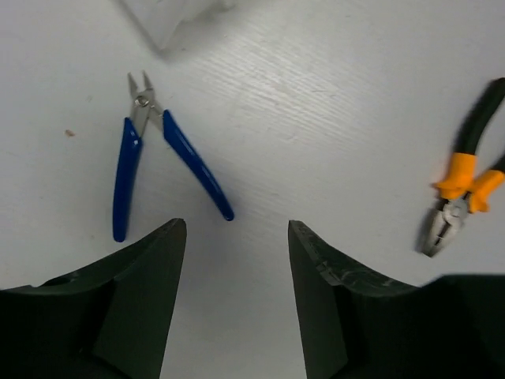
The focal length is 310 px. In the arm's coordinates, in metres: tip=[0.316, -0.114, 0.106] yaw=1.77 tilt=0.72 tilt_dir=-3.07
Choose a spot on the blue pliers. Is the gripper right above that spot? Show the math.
Blue pliers: pixel (146, 108)
Spot straight below the gripper: (227, 193)
Offset right in the picture ~ -0.057 m
Offset up in the picture ~ 0.062 m
Picture right, in the arm's axes = (cos(yaw), sin(yaw)) = (cos(1.77), sin(1.77)) = (-0.198, 0.980)
Picture up, in the arm's axes = (-sin(yaw), cos(yaw)) = (-0.980, -0.198)
Move = offset right * picture right + offset up * picture up = -0.057 * (-0.198, 0.980) + 0.062 * (-0.980, -0.198) = (-0.049, -0.068) m
Goal = tip + move = (0.316, -0.114) + (-0.049, -0.068) = (0.267, -0.182) m
Length of the move = sqrt((-0.049)**2 + (-0.068)**2) = 0.084 m
Lined up (within 0.02 m)? 0.084 >= 0.02, so no
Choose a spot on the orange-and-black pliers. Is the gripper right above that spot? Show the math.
Orange-and-black pliers: pixel (463, 195)
Spot straight below the gripper: (227, 193)
Offset right in the picture ~ 0.182 m
Offset up in the picture ~ -0.001 m
Picture right, in the arm's axes = (cos(yaw), sin(yaw)) = (cos(1.77), sin(1.77)) = (-0.198, 0.980)
Picture up, in the arm's axes = (-sin(yaw), cos(yaw)) = (-0.980, -0.198)
Move = offset right * picture right + offset up * picture up = 0.182 * (-0.198, 0.980) + (-0.001) * (-0.980, -0.198) = (-0.035, 0.179) m
Goal = tip + move = (0.316, -0.114) + (-0.035, 0.179) = (0.281, 0.065) m
Length of the move = sqrt((-0.035)**2 + 0.179**2) = 0.182 m
Lined up (within 0.02 m)? 0.182 >= 0.02, so no
